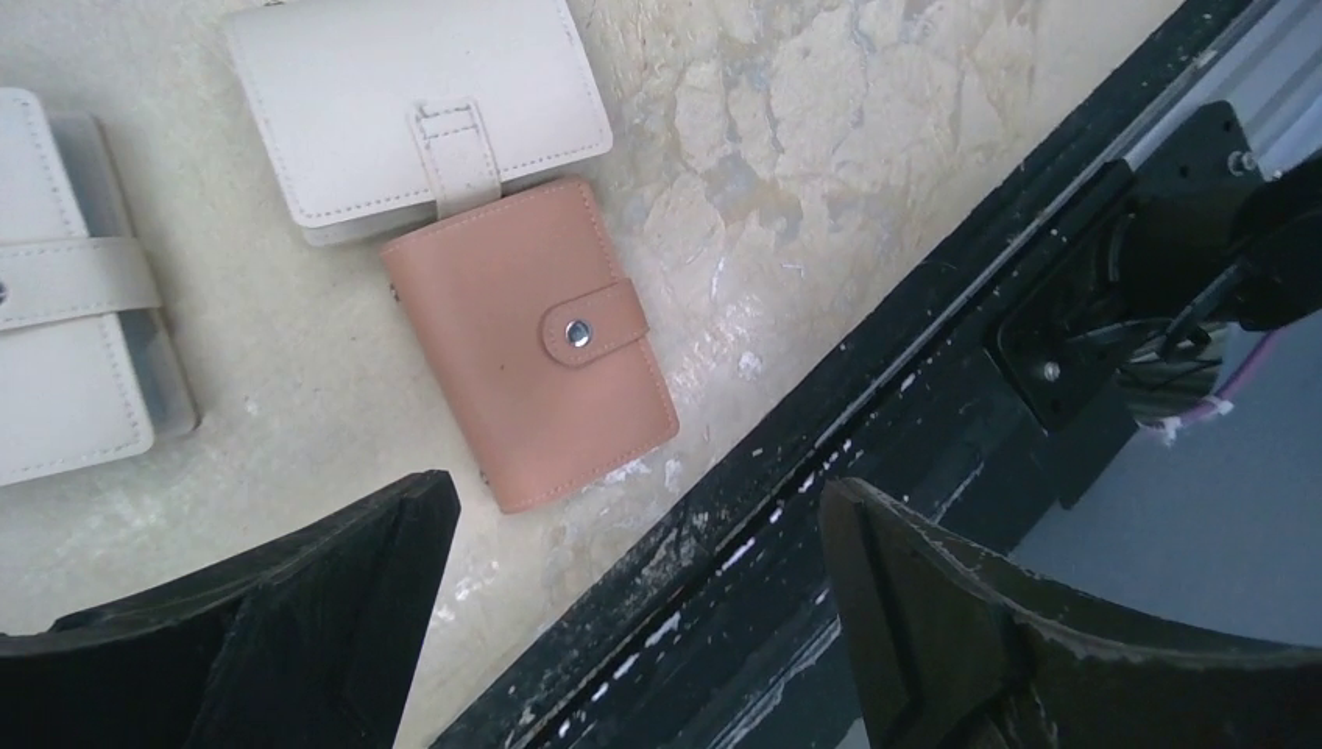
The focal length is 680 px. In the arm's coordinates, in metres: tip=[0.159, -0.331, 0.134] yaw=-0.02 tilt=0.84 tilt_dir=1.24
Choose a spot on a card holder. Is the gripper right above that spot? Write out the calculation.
Card holder: at (94, 394)
Going straight down, the gripper lands at: (558, 431)
Offset right in the picture ≈ -0.135 m
Offset up in the picture ≈ 0.016 m
Picture right, in the arm's axes = (cos(yaw), sin(yaw)) = (cos(-0.02), sin(-0.02)) = (1.000, -0.020)
Picture up, in the arm's axes = (-sin(yaw), cos(yaw)) = (0.020, 1.000)
Move = offset right × picture right + offset up × picture up = -0.135 × (1.000, -0.020) + 0.016 × (0.020, 1.000) = (-0.135, 0.019) m
Goal = tip + move = (0.159, -0.331) + (-0.135, 0.019) = (0.024, -0.312) m
Distance to move = √((-0.135)² + 0.019²) = 0.136 m
Lined up (within 0.02 m)? 0.136 ≥ 0.02, so no
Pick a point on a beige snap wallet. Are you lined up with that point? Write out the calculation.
Beige snap wallet: at (521, 303)
Going straight down, the gripper lands at: (558, 431)
Offset right in the picture ≈ -0.013 m
Offset up in the picture ≈ 0.046 m
Picture right, in the arm's axes = (cos(yaw), sin(yaw)) = (cos(-0.02), sin(-0.02)) = (1.000, -0.020)
Picture up, in the arm's axes = (-sin(yaw), cos(yaw)) = (0.020, 1.000)
Move = offset right × picture right + offset up × picture up = -0.013 × (1.000, -0.020) + 0.046 × (0.020, 1.000) = (-0.012, 0.046) m
Goal = tip + move = (0.159, -0.331) + (-0.012, 0.046) = (0.147, -0.285) m
Distance to move = √((-0.012)² + 0.046²) = 0.048 m
Lined up (within 0.02 m)? 0.048 ≥ 0.02, so no
